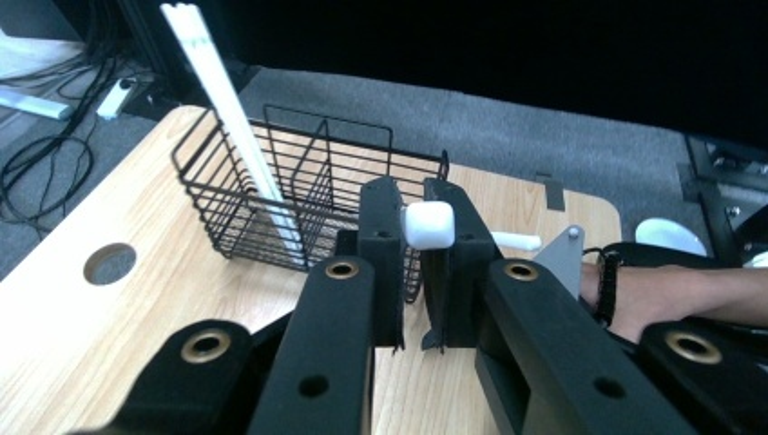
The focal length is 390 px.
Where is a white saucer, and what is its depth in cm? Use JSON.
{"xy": [660, 231], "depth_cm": 117.2}
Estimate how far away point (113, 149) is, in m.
1.396
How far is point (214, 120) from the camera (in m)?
0.543
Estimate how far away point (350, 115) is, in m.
1.533
